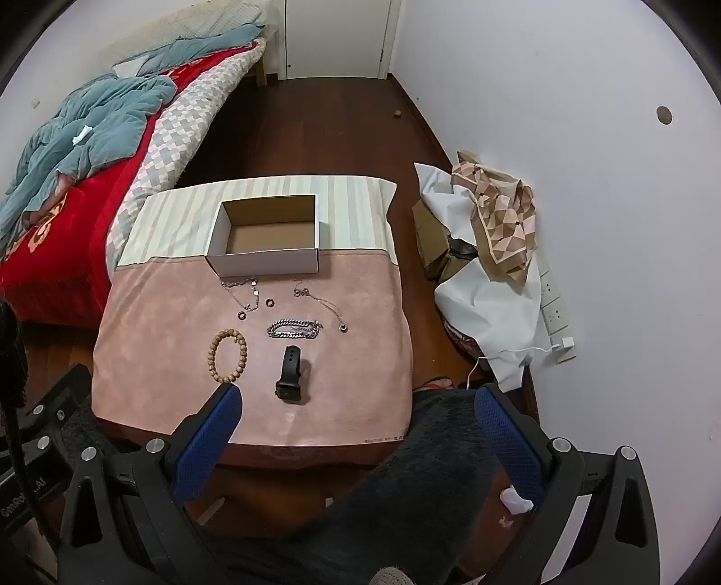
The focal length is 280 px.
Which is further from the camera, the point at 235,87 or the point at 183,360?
the point at 235,87

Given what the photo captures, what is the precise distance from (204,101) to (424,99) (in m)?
1.28

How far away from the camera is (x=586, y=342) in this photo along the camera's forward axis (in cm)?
56.3

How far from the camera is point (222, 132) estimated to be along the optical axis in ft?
4.36

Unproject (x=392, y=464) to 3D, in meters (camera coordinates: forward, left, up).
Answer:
(0.278, -0.039, -0.180)

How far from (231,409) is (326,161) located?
1.39 metres

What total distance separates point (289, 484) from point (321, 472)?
0.11 metres

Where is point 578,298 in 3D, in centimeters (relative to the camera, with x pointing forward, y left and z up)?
(59.0, -60.7, 2.1)

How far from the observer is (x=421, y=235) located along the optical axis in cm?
95.5

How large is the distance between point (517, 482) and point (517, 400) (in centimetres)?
96.9

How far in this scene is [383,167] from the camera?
1.27 m

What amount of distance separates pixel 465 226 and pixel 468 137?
51.8 centimetres

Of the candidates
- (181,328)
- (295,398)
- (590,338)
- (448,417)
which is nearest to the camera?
(448,417)

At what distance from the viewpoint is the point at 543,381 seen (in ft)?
2.42

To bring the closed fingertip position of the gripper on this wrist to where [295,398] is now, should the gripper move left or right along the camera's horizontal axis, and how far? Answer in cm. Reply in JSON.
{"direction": "left", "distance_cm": 8.8}

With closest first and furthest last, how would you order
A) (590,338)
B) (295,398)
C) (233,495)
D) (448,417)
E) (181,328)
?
1. (448,417)
2. (295,398)
3. (181,328)
4. (590,338)
5. (233,495)

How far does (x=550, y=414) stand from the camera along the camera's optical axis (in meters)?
0.69

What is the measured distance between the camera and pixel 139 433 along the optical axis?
317mm

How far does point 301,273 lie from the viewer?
1.526 feet

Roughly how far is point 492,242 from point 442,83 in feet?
3.41

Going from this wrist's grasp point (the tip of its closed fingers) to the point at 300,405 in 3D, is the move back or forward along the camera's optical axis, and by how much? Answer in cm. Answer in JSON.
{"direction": "forward", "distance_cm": 24.9}

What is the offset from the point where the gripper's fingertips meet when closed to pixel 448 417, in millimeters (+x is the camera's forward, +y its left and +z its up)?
(197, -115, -108)

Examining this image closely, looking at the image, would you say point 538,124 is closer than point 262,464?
No

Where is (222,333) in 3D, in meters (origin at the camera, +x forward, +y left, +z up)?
(0.403, 0.215, -0.044)

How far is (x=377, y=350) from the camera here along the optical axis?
42.4cm

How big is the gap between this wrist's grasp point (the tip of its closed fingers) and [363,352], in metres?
0.29
